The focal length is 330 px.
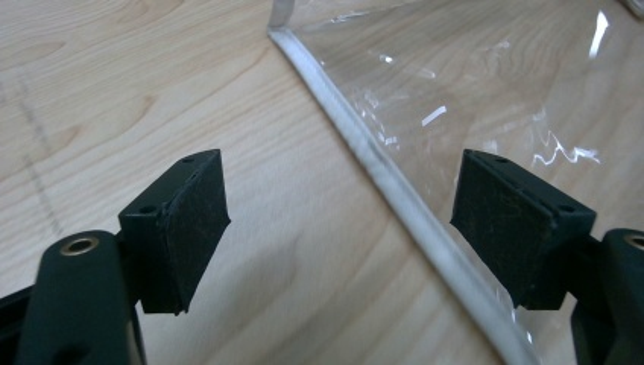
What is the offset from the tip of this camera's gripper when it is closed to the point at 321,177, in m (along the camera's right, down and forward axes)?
(-0.010, -0.009, 0.029)

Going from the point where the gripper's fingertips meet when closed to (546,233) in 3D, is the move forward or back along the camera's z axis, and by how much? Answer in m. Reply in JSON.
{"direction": "back", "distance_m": 0.041}

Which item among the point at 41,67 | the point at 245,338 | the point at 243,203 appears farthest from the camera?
the point at 41,67

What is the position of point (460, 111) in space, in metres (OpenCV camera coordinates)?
(0.072, -0.036, 0.168)

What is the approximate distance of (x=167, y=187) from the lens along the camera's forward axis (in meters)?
0.08

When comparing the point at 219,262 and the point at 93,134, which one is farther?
the point at 93,134

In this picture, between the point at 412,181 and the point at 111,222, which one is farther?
the point at 412,181

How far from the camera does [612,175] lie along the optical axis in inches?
6.21

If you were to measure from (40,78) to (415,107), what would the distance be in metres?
0.18

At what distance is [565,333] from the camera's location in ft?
0.39

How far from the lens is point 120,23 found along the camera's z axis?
0.581 ft

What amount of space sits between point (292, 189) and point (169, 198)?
68 millimetres

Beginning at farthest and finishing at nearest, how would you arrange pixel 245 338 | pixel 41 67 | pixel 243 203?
pixel 41 67
pixel 243 203
pixel 245 338

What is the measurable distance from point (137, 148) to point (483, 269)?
0.15 metres

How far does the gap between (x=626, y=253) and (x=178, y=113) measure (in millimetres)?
159

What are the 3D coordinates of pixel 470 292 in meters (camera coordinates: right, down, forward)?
(0.056, 0.042, 0.123)

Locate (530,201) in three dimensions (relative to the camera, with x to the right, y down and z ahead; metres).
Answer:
(0.049, 0.005, 0.076)

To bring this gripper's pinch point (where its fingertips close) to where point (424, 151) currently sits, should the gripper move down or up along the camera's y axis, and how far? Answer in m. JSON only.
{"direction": "up", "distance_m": 0.021}

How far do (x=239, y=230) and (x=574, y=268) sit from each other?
103 mm

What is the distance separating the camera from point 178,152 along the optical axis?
0.14m

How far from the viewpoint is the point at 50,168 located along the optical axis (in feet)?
0.43

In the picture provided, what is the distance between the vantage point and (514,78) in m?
0.18

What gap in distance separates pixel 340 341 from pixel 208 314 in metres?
0.05

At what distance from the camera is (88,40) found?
0.17 meters

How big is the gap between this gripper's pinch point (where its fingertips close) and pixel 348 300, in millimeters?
36

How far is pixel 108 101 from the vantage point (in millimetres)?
150
